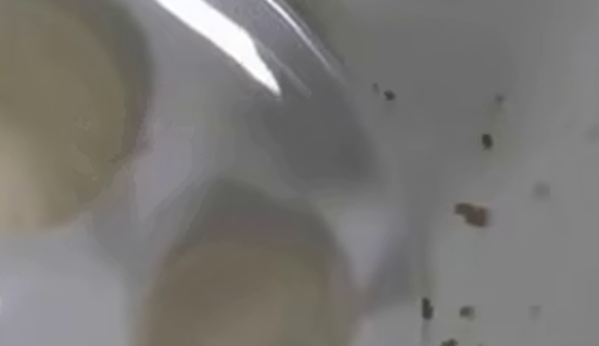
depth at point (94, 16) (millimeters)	233
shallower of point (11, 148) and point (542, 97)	point (11, 148)
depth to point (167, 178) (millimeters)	247
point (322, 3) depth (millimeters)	271
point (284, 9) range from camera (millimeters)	235
